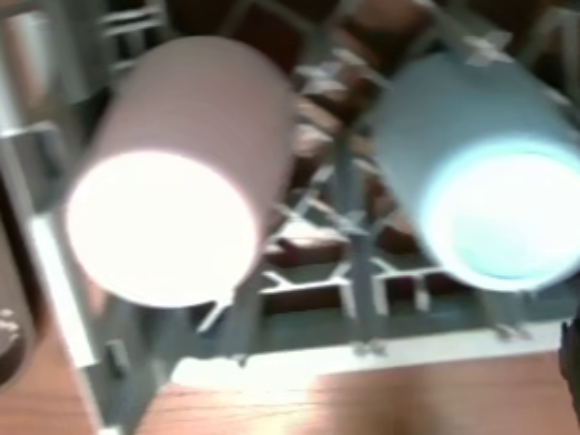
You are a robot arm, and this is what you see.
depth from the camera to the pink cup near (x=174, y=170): 6.9 in
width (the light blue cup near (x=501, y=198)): 2.4 in
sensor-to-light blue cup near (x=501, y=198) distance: 7.3 in
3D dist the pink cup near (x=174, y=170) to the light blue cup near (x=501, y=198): 3.9 in
